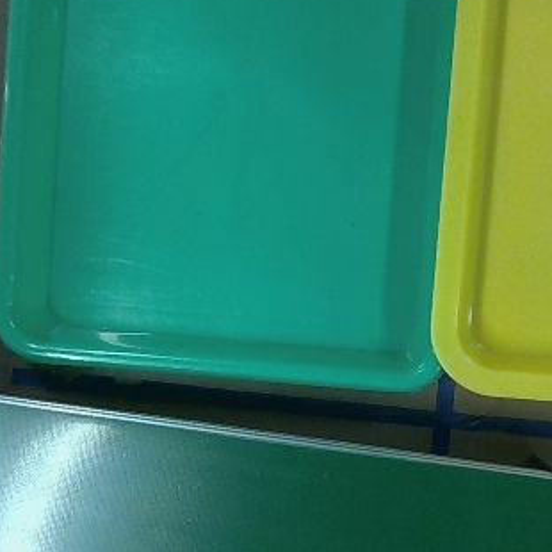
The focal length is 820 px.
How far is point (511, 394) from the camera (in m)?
0.45
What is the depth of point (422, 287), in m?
0.47
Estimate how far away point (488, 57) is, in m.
0.45
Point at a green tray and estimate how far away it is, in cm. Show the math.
Position in the image: (227, 114)
Edge pixels: (2, 147), (440, 168)
Size in the image = √((440 − 2)² + (168 − 147)²) = 439 px
Actual size ≈ 23.7 cm
Distance = focal length × actual size / size in the image = 820 × 23.7 / 439 = 44.3 cm
